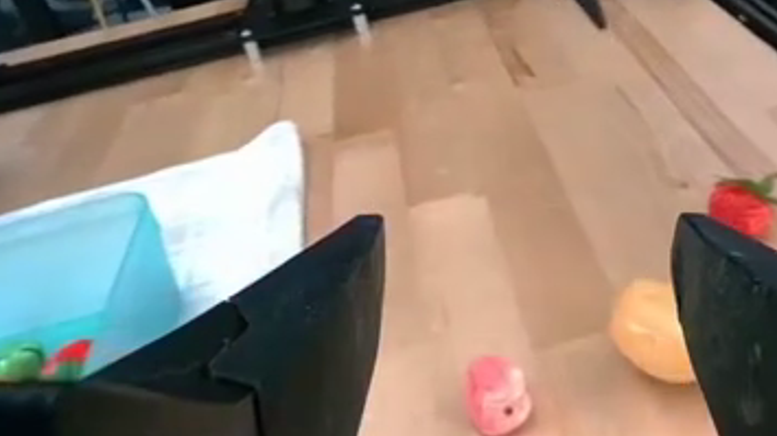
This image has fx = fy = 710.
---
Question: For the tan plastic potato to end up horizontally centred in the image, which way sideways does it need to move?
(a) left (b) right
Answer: a

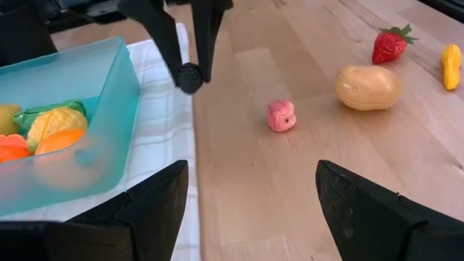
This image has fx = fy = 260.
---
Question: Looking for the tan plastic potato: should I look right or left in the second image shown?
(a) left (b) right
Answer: b

